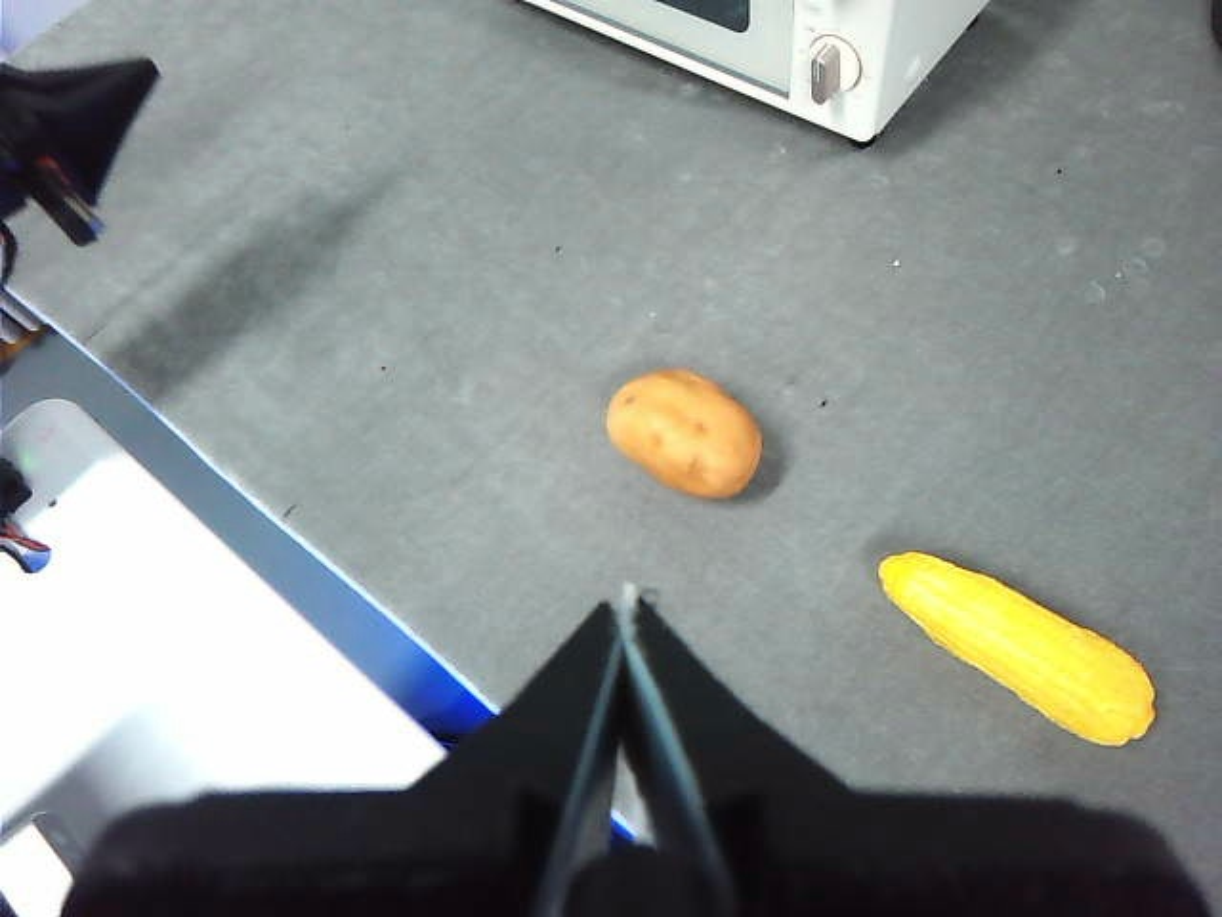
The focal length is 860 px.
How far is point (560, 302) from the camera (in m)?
0.572
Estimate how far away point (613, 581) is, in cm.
47.9
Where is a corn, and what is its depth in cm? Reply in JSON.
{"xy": [1018, 644], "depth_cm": 40.0}
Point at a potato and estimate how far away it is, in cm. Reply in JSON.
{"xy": [684, 436], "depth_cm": 45.9}
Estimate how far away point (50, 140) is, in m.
0.493
